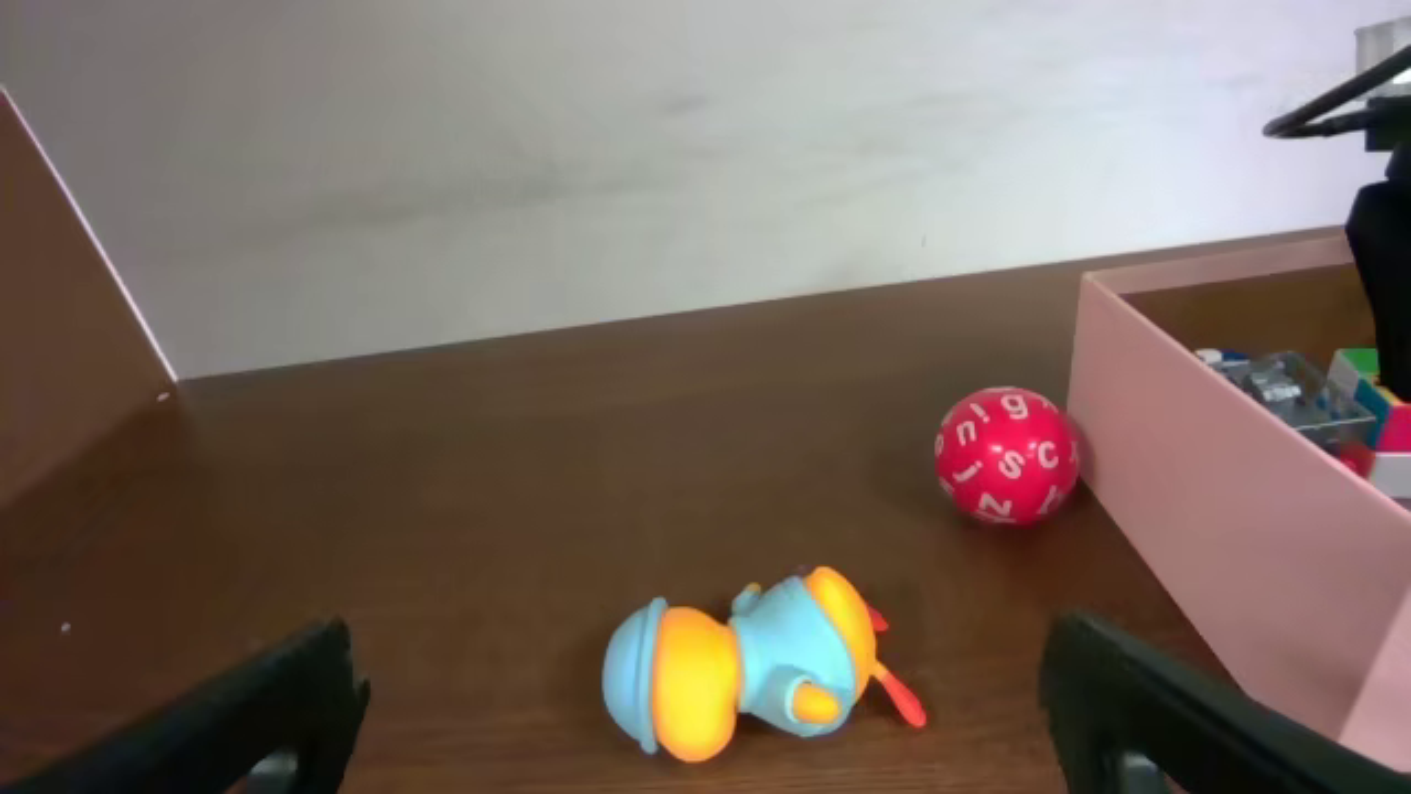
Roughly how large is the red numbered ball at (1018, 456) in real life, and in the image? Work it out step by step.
True size ≈ 6.1 cm
Edges: (935, 456), (1076, 456)
Size in the image = 1076 - 935 = 141 px
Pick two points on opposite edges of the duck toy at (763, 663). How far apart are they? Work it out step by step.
True size ≈ 10.2 cm
Edges: (602, 689), (877, 646)
Size in the image = √((877 - 602)² + (689 - 646)²) = 278 px
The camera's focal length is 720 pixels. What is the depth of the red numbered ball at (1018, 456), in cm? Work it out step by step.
Depth = focal length · true size / size in the image = 720 · 6.1 / 141 = 31.1 cm
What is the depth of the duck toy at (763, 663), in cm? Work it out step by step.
Depth = focal length · true size / size in the image = 720 · 10.2 / 278 = 26.4 cm
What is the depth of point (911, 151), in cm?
56.8
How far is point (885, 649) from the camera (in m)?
0.294
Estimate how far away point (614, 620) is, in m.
0.332
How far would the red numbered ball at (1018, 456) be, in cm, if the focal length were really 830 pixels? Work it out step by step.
Depth = focal length · true size / size in the image = 830 · 6.1 / 141 = 35.9 cm
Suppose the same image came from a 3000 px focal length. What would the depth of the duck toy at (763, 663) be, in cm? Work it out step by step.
Depth = focal length · true size / size in the image = 3000 · 10.2 / 278 = 110.1 cm
